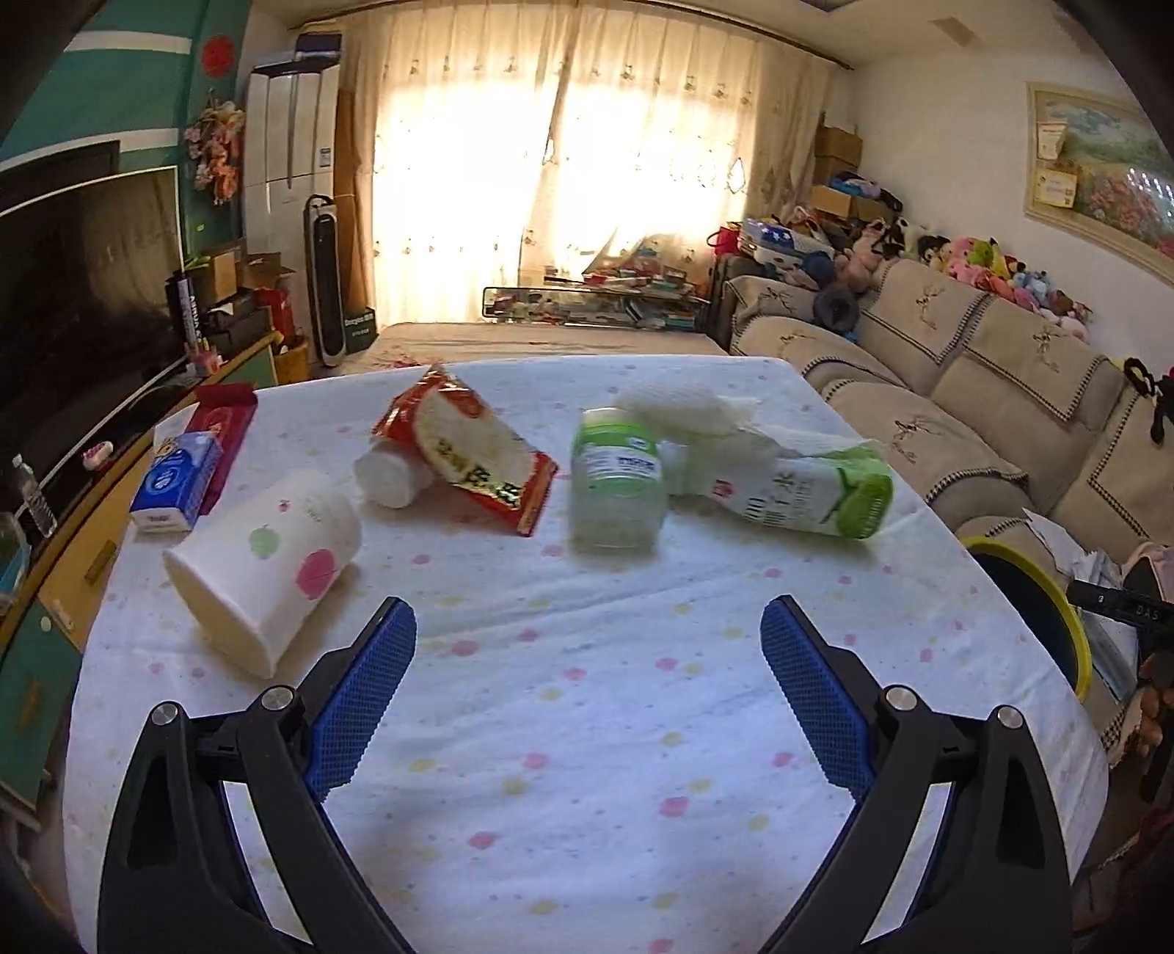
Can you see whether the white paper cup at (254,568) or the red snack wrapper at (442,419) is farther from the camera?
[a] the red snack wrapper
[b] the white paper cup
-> a
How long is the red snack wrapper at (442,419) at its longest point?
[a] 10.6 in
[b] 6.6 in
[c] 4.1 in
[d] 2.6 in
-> c
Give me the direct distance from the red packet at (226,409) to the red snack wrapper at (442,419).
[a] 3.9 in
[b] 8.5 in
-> b
